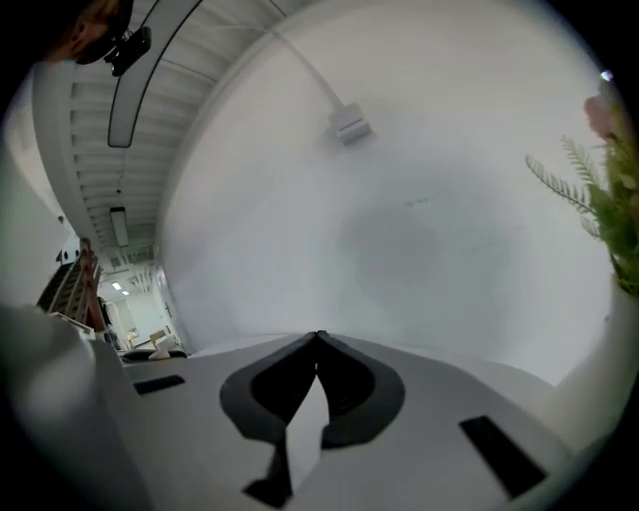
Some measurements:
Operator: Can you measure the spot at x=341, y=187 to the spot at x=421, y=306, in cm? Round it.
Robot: 38
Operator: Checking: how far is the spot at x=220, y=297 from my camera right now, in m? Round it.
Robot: 0.83
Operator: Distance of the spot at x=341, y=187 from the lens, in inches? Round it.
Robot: 15
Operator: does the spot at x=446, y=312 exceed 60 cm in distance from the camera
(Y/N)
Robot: N
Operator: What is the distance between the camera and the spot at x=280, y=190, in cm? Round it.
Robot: 48
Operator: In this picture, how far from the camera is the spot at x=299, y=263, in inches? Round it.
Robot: 19
